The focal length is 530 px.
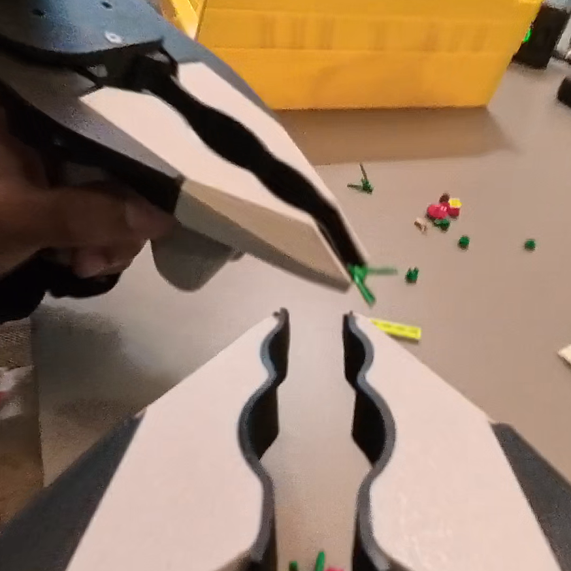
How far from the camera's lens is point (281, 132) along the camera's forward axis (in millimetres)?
210

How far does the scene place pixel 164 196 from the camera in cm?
17.4

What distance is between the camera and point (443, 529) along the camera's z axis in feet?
0.224

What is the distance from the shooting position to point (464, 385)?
0.274 m

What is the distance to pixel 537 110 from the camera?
0.540 metres

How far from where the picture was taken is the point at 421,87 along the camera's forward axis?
0.491 m

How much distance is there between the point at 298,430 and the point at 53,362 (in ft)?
0.405

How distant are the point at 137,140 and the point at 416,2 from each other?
34.0 centimetres

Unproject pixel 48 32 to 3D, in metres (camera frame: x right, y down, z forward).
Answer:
(-0.073, -0.076, 0.184)

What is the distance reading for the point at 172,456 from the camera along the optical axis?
0.084m

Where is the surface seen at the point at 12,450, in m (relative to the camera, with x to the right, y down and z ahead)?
(-0.135, 0.084, 0.262)

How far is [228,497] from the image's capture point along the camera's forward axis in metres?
0.076

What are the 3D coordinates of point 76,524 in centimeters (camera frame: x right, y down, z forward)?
(-2.9, 3.4, 7.2)

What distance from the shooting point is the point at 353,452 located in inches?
9.37
